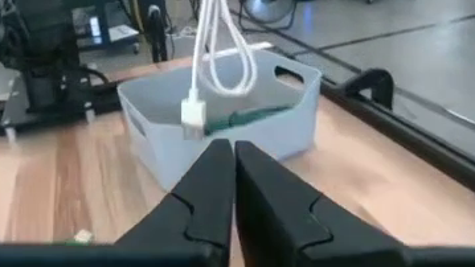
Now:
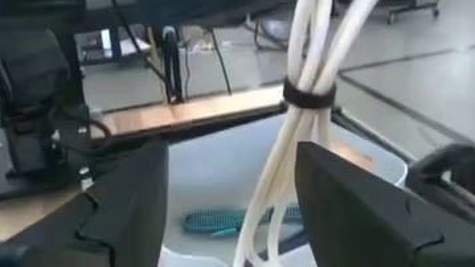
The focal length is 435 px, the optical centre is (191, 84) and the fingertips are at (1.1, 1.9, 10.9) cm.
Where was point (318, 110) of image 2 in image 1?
out of view
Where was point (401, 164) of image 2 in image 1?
[317, 72]
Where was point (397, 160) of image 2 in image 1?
[317, 71]
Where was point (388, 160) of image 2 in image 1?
[309, 71]
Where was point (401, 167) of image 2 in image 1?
[316, 74]
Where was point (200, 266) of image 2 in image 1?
[174, 133]
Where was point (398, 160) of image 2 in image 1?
[318, 71]
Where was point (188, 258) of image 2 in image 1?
[166, 127]
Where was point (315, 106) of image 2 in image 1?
out of view
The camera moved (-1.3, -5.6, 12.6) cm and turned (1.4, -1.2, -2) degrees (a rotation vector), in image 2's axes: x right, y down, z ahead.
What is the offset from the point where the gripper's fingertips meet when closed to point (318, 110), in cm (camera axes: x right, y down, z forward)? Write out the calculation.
In image 1: out of view, so can't triangulate
Estimated depth ~ 11.1 cm
Right of the camera = (x - centre x) * depth / focal length = (318 - 191) * 11.1 / 435 = 3.2 cm
Down from the camera = (y - centre y) * depth / focal length = (110 - 84) * 11.1 / 435 = 0.7 cm
From the fingertips = (right, down, depth) - fingertips = (3.2, 0.7, 11.1) - (1.1, 1.9, 10.9) = (2.1, -1.2, 0.2) cm
Between the fingers? maybe
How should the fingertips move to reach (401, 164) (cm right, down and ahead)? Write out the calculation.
In image 1: (317, 72)
Lens distortion: small
Without the rotation = (317, 72) rotated by (-1.4, 1.2, 2) degrees = (327, 87)
Shift in y = 87 - 164 = -77 px
Pixels from centre = 87 - 84 = 3 px
Depth = (focal length * move down - pixels from centre * move ahead) / shift = (435 * (-5.6) - 3 * 12.6) / (-77) = (-2436 - 37.8) / (-77) = -2473.8 / (-77) = 32.1 cm
Right of the camera ~ 15.7 cm
Down from the camera ~ 6.0 cm
From the fingertips = (right, down, depth) - fingertips = (15.7, 6.0, 32.1) - (1.1, 1.9, 10.9) = (14.6, 4.1, 21.2) cm
Between the fingers? no
